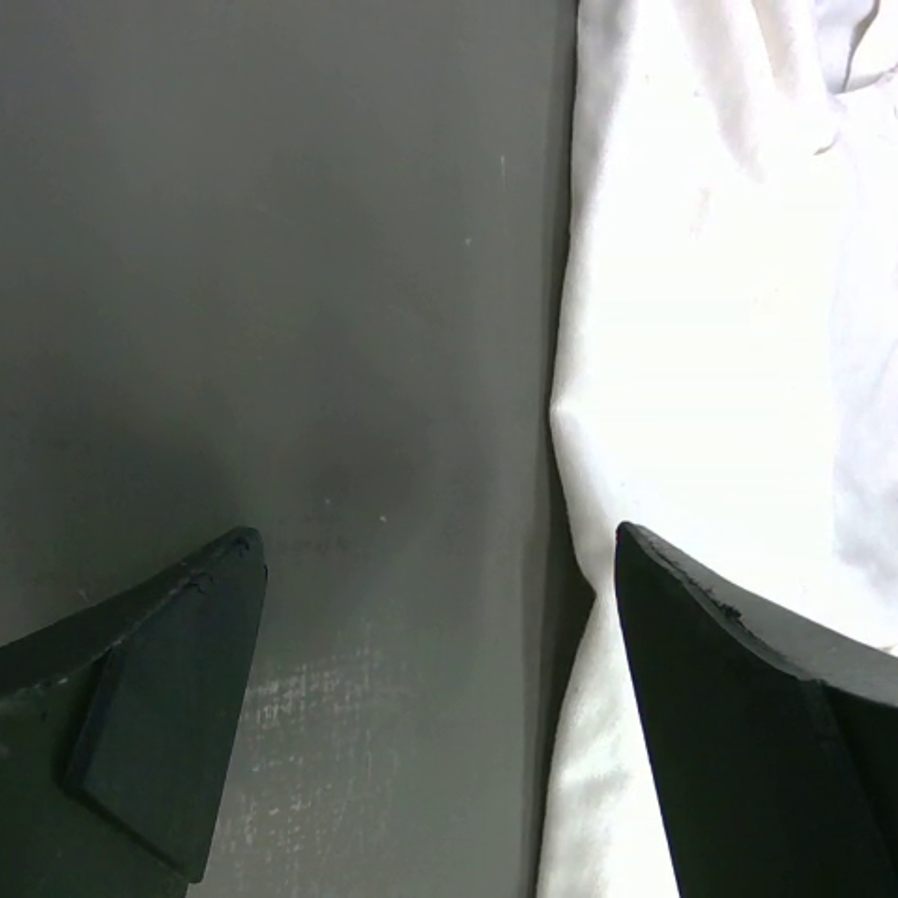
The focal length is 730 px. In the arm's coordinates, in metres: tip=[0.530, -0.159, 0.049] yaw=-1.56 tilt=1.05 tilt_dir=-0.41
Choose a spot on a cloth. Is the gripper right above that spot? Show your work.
Cloth: at (788, 182)
Going straight down, the gripper lands at: (378, 537)
Error right in the picture ≈ 0.117 m
Error up in the picture ≈ 0.098 m
Picture right, in the arm's axes = (cos(yaw), sin(yaw)) = (cos(-1.56), sin(-1.56)) = (0.011, -1.000)
Picture up, in the arm's axes = (-sin(yaw), cos(yaw)) = (1.000, 0.011)
Move = error right × picture right + error up × picture up = 0.117 × (0.011, -1.000) + 0.098 × (1.000, 0.011) = (0.099, -0.116) m
New position = tip + move = (0.530, -0.159) + (0.099, -0.116) = (0.629, -0.275) m
Length of the move = √(0.099² + (-0.116)²) = 0.153 m
Lined up (within 0.02 m)? 0.153 ≥ 0.02, so no
